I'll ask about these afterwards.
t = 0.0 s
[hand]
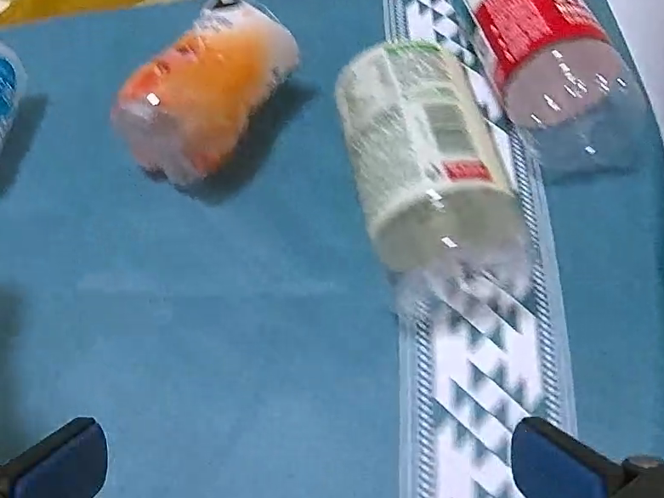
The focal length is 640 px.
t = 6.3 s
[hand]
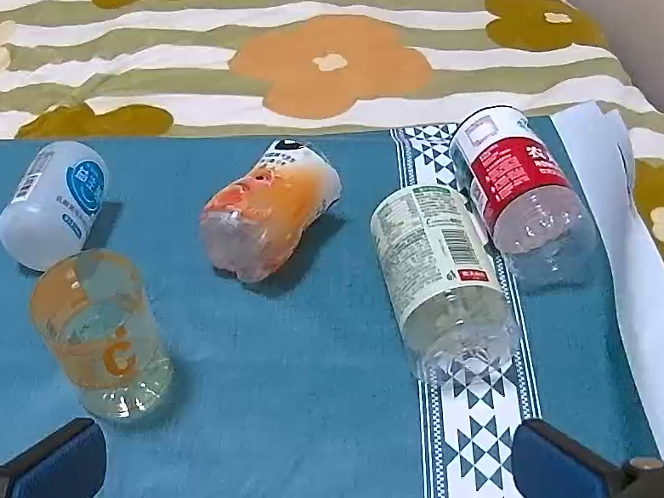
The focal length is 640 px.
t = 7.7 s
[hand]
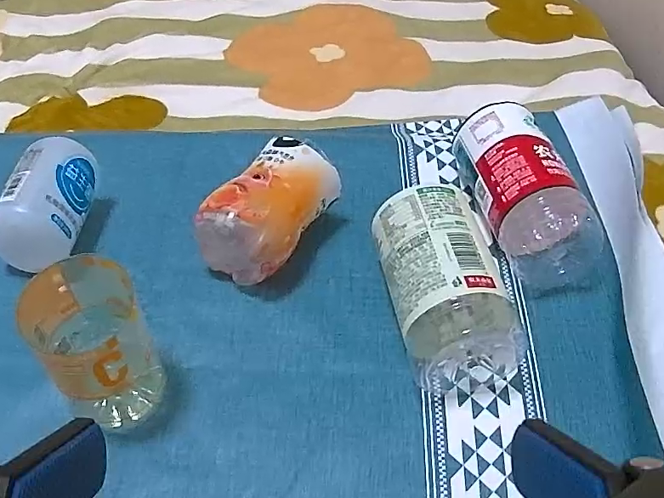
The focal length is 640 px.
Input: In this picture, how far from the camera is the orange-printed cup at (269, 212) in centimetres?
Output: approx. 35.3 cm
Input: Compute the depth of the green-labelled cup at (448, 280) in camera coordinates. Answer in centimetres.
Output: approx. 30.9 cm
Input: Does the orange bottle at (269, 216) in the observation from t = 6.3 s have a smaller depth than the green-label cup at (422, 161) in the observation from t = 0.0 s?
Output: no
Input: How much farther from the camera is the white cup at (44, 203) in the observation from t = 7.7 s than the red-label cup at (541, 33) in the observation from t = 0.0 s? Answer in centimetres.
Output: 10.4 cm
